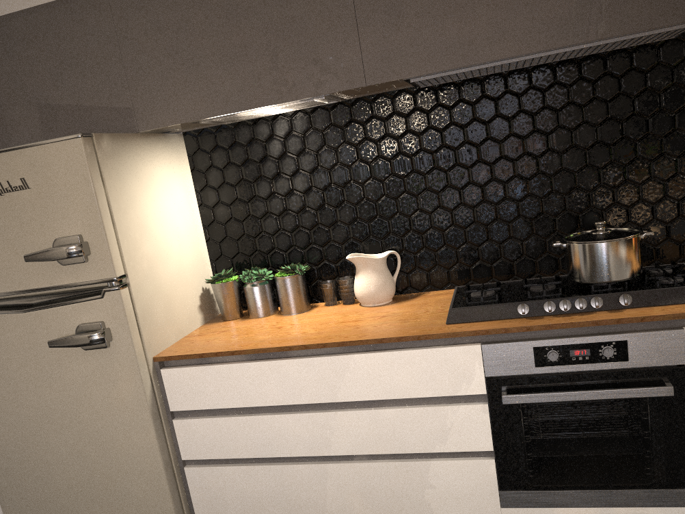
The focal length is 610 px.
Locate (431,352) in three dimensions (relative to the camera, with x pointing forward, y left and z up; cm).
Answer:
(198, -29, -31)

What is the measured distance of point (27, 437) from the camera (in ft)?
7.64

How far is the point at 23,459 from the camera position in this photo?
7.74 ft

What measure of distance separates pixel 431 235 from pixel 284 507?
1.21m

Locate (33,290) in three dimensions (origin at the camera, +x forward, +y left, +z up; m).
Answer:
(2.18, 1.12, -0.12)

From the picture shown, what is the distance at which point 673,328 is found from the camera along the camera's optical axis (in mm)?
1818

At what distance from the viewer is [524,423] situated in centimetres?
195

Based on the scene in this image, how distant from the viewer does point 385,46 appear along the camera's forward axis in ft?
6.82

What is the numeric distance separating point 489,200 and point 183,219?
1274 mm

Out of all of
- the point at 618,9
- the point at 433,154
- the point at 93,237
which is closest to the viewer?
the point at 618,9

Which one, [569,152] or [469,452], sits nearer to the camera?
[469,452]

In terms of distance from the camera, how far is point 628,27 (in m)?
1.90

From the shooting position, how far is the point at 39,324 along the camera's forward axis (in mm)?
2203

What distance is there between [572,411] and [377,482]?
716 millimetres

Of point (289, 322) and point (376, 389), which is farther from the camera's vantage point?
point (289, 322)

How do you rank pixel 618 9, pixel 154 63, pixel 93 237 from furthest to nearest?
pixel 154 63
pixel 93 237
pixel 618 9

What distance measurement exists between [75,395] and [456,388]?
4.58ft

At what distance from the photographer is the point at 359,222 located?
8.42 ft

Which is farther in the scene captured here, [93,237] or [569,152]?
[569,152]

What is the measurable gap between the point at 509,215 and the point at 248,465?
1399mm

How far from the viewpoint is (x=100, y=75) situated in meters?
2.35

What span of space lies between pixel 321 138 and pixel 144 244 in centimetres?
83

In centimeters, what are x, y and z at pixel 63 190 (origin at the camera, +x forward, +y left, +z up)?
(208, 95, 23)
